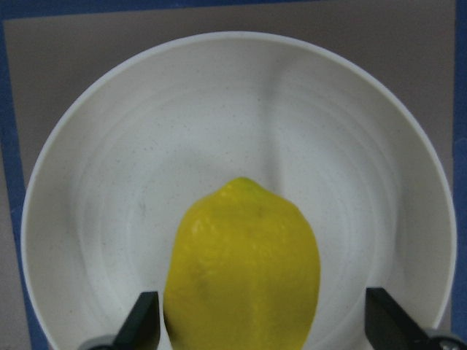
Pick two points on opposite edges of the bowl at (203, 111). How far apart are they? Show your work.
Actual span ≈ 18.6 cm
Edge pixels: (27, 191), (449, 191)
Span in pixels = 449 − 27 = 422 px
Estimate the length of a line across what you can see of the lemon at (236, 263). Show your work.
Actual span ≈ 5.6 cm
Edge pixels: (171, 263), (319, 263)
Span in pixels = 319 − 171 = 148 px
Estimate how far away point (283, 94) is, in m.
0.163
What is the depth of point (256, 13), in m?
0.165
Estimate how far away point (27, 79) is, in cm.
17.3
